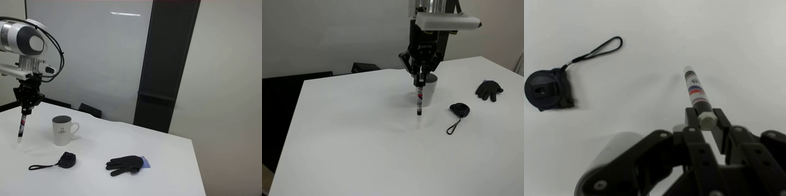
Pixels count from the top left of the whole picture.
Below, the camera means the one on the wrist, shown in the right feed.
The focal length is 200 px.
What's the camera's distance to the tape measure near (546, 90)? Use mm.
310 mm
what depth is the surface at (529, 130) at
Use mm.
353 mm
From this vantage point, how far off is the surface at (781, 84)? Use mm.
342 mm
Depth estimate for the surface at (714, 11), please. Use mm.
322 mm
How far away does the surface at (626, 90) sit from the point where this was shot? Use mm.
342 mm
